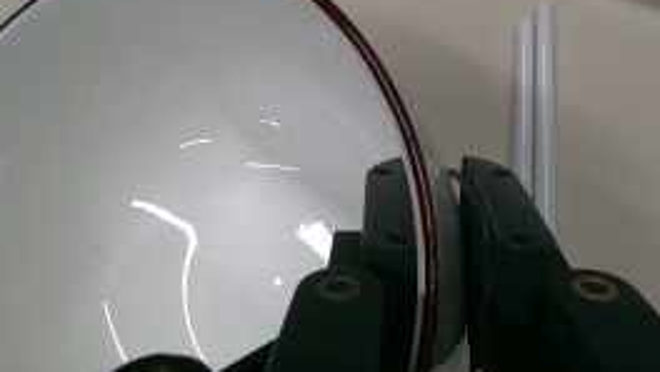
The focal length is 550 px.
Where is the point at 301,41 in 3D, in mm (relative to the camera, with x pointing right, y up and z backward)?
(-6, 33, -126)

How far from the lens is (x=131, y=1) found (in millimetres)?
130

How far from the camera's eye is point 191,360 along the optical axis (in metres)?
0.063

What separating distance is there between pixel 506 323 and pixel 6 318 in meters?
0.153

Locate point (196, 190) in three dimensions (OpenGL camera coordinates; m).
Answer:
(-0.040, -0.002, -0.172)

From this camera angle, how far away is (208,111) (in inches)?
6.36

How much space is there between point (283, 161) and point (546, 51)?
0.264 ft

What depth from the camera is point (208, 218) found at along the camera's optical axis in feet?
0.561

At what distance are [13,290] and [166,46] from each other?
89mm

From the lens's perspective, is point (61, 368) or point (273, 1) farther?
point (61, 368)

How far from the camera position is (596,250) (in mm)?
124

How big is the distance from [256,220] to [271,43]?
5.5cm

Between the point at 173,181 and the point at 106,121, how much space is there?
25mm

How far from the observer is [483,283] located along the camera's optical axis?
78mm

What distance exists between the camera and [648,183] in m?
0.123

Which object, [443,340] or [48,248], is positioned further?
[48,248]

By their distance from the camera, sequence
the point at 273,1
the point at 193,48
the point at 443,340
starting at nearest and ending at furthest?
1. the point at 443,340
2. the point at 273,1
3. the point at 193,48

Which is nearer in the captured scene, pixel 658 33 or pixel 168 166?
pixel 658 33

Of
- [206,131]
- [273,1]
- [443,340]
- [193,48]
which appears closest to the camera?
[443,340]

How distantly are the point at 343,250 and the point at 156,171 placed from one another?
10.0 centimetres

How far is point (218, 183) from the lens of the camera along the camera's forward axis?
0.559ft

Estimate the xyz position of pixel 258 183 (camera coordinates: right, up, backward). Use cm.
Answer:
(-2.1, 0.1, -16.7)

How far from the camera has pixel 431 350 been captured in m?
0.072
